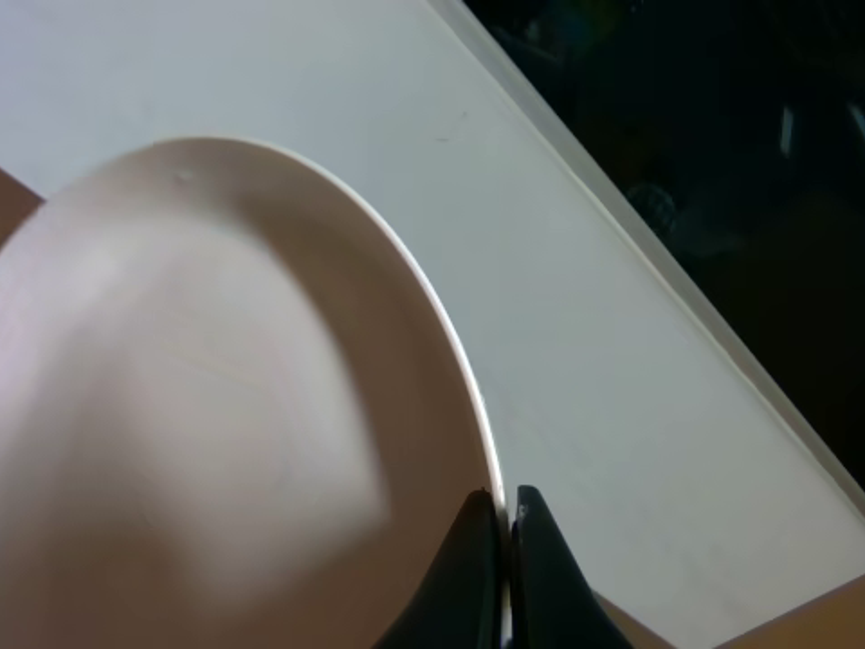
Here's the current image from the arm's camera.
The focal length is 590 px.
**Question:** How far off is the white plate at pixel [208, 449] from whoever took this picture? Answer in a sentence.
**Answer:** Relative to the camera, the white plate at pixel [208, 449] sits at a depth of 13.6 cm.

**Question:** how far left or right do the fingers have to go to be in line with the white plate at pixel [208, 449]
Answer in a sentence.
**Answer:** Relative to the jaws, the side-to-side position of the white plate at pixel [208, 449] is 6.7 cm left.

